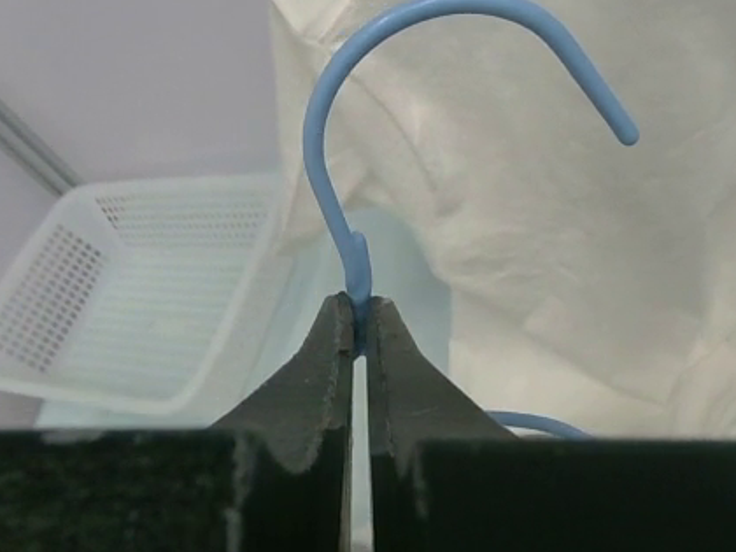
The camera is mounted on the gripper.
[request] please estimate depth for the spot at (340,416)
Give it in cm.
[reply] It's 8.7 centimetres away.
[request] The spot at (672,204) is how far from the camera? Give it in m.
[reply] Its depth is about 0.415 metres.
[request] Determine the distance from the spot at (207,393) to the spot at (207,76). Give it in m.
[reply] The distance is about 0.360 metres.
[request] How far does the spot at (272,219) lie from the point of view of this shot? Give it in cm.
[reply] Depth: 65.6 centimetres.
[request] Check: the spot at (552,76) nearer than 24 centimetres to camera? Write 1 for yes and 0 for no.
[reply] 0
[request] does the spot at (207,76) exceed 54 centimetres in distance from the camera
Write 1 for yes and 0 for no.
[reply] 1
